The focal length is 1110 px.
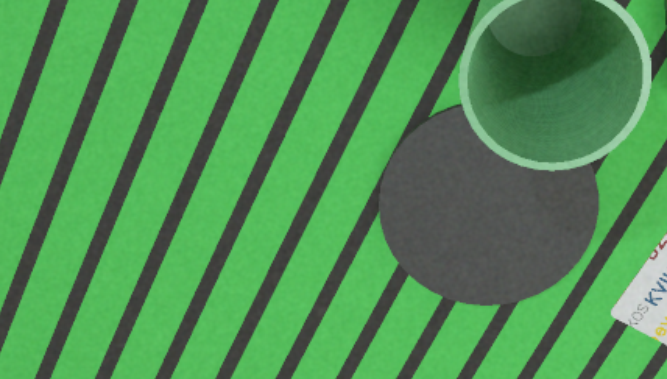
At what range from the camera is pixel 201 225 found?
1.788 feet

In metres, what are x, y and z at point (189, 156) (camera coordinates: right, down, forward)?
(-0.067, -0.015, 0.532)

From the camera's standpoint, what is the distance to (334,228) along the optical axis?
1.768 ft

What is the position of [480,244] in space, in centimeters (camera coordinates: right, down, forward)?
(7.1, 2.6, 53.0)

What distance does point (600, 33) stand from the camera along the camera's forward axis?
447 mm

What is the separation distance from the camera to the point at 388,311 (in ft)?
1.815

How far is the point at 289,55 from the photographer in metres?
0.509

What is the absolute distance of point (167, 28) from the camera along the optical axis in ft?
1.673

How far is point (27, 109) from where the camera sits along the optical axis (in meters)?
0.531

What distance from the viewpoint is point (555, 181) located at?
514mm
